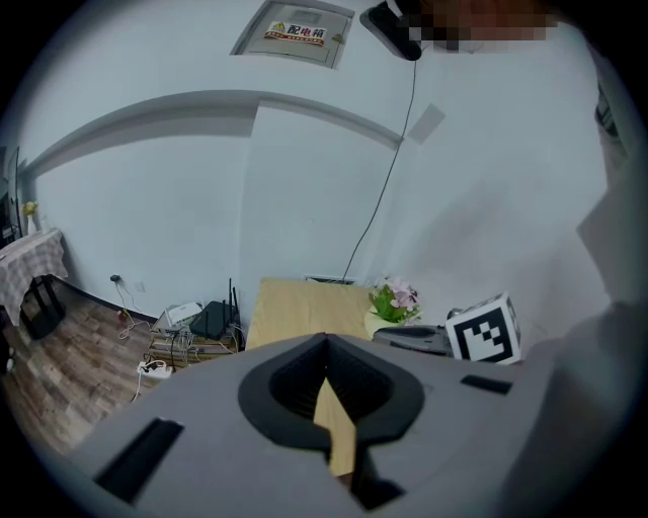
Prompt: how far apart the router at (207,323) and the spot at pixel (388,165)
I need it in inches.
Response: 49

